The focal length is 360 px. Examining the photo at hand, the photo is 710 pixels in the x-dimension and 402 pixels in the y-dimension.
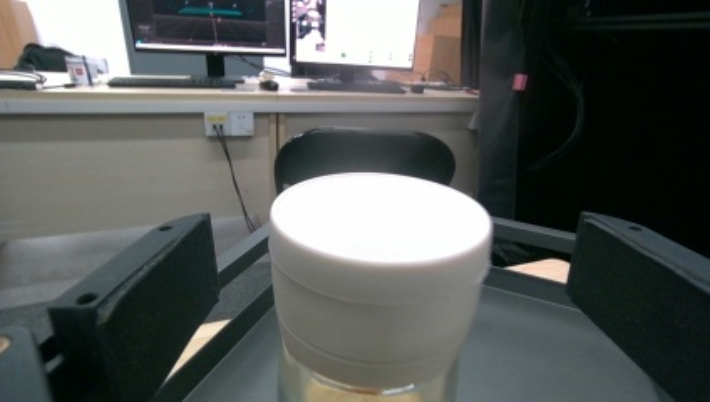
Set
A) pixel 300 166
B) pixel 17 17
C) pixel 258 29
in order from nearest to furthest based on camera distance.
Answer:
pixel 300 166
pixel 258 29
pixel 17 17

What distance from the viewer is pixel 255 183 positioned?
4.874ft

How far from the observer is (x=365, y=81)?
1764 millimetres

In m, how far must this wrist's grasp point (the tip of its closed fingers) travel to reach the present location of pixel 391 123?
1.539

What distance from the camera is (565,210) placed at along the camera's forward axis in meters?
1.425

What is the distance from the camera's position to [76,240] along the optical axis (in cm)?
162.4

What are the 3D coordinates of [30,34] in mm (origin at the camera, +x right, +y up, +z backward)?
(-2506, 1297, -2802)

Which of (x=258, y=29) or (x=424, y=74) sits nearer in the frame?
(x=258, y=29)

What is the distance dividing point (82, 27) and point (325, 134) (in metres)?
3.219

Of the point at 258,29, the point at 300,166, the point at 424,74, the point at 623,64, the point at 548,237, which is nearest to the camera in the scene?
the point at 548,237

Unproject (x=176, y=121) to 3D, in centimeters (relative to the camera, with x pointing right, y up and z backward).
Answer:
(-63.5, 28.7, -129.2)

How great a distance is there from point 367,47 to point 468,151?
2.270 ft

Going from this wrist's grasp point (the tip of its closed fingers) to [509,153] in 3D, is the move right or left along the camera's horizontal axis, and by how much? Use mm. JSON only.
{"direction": "right", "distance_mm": 595}

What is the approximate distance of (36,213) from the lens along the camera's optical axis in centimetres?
123.7

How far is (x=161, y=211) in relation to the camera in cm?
138.8

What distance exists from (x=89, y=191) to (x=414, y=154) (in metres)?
1.147

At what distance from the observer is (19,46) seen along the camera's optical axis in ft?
8.794

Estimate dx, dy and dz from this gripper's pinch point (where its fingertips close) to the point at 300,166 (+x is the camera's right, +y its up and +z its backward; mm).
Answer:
(-146, 96, -800)

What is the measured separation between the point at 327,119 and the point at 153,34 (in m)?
0.767

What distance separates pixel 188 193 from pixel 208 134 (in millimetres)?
245

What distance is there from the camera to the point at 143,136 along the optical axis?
1.270m

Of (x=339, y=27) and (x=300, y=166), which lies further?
(x=339, y=27)

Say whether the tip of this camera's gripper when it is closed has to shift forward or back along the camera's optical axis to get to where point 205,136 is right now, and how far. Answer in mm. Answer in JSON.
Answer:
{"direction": "forward", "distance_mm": 1234}

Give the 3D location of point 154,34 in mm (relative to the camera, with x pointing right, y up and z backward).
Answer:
(-797, 669, -1440)

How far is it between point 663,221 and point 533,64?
67.3 centimetres

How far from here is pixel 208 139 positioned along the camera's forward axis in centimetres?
135.5

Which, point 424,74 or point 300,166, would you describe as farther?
point 424,74
